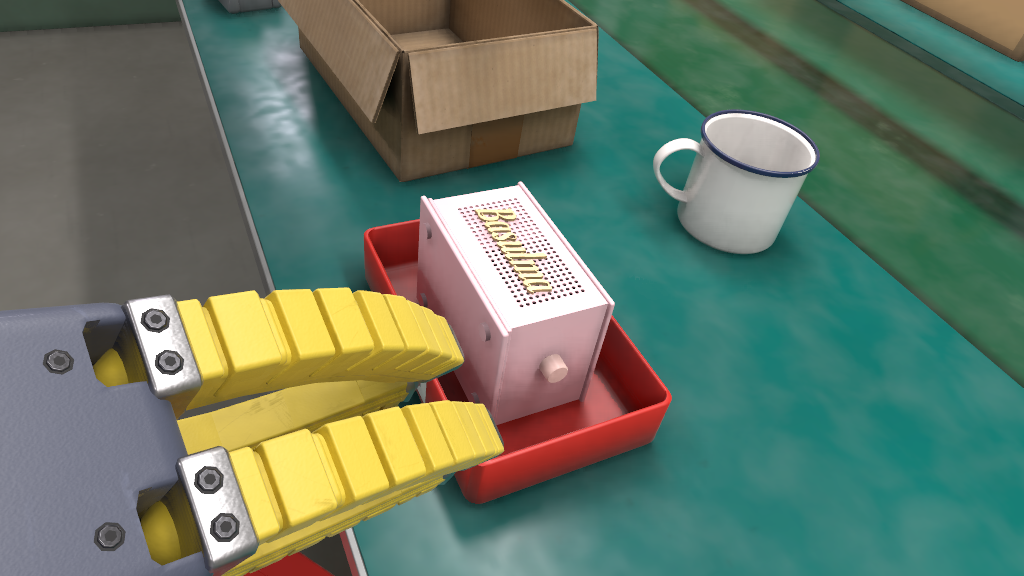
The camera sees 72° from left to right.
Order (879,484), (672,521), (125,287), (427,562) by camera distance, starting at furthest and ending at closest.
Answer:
(125,287), (879,484), (672,521), (427,562)

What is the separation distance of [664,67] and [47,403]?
768 mm

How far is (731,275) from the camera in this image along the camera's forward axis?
530 mm

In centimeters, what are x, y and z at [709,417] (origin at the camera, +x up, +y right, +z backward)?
(-7.9, 12.0, -42.8)

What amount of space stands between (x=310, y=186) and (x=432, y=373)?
37.1 centimetres

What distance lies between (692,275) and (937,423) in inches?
7.22

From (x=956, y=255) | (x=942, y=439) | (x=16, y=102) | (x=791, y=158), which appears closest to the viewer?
(x=942, y=439)

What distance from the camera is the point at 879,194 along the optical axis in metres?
0.65

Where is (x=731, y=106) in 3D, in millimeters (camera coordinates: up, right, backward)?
(191, 230, -737)

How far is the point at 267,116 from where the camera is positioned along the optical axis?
61.0cm

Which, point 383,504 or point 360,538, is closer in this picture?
point 383,504

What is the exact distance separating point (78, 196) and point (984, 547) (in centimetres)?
181.8

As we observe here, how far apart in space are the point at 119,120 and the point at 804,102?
5.847 ft

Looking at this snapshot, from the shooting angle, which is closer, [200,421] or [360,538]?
[200,421]

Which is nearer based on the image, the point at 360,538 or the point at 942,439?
the point at 360,538

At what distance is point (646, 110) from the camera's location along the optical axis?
703 mm

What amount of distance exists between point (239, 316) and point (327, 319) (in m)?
0.02

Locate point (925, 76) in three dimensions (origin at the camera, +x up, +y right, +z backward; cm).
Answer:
(25.9, 50.6, -86.0)

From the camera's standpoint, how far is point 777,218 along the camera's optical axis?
52.9 cm

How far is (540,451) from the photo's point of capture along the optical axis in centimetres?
35.2

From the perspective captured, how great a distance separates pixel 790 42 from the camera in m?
0.89

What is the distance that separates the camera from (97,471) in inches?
4.22

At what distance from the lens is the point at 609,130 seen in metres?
0.67
